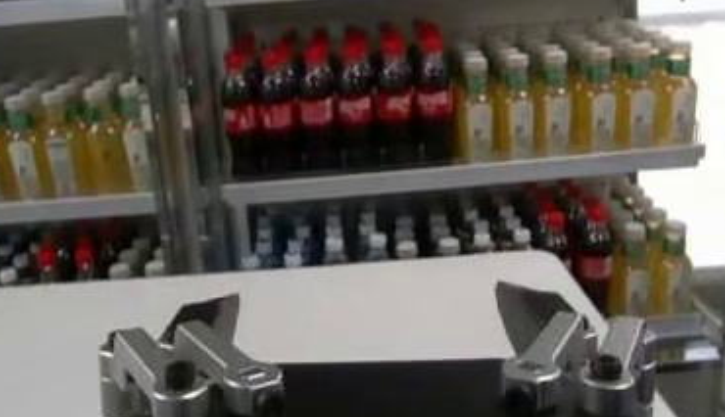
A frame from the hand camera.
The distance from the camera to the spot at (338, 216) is 1341 millimetres.
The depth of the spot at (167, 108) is 1038 millimetres.
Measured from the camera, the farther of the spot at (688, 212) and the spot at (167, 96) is the spot at (688, 212).
